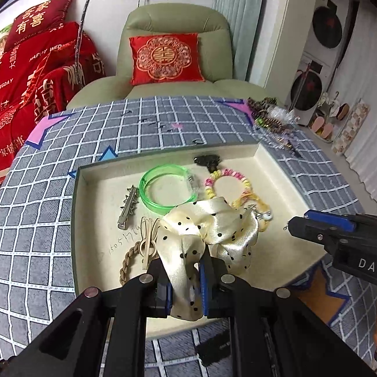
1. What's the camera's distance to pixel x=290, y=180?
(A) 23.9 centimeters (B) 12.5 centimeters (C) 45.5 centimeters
A
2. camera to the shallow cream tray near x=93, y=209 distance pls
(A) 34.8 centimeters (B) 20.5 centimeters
B
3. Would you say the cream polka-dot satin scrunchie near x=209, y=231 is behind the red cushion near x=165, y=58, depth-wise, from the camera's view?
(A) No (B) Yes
A
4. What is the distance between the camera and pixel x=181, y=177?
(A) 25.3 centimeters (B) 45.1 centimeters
A
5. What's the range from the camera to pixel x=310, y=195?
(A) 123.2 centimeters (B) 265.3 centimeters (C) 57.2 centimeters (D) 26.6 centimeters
D
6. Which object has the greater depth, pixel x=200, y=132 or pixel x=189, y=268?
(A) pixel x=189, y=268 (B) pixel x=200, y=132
B
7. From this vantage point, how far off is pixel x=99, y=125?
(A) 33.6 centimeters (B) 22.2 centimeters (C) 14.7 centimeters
A
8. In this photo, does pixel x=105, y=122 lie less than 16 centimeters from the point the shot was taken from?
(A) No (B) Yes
A
